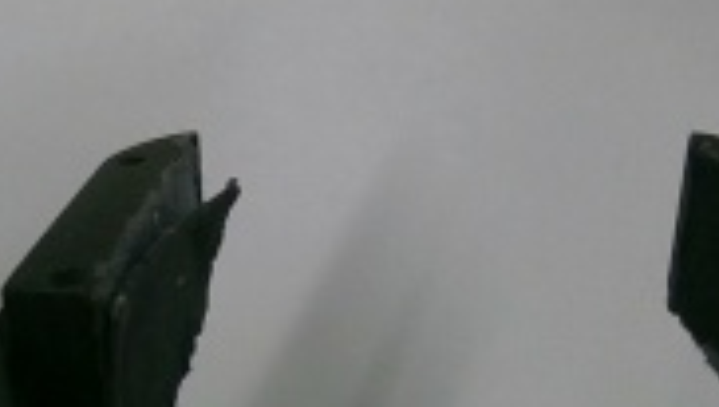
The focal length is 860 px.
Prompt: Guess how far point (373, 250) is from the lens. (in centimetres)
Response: 19.0 cm from the camera.

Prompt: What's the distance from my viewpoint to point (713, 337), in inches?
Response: 3.7 in, roughly.

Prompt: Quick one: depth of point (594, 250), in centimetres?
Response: Estimated at 20.1 cm.

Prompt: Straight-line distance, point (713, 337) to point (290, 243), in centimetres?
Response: The distance is about 10.8 cm.

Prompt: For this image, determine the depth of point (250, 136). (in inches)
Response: I'd say 7.8 in.

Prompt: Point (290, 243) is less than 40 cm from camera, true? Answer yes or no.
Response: Yes

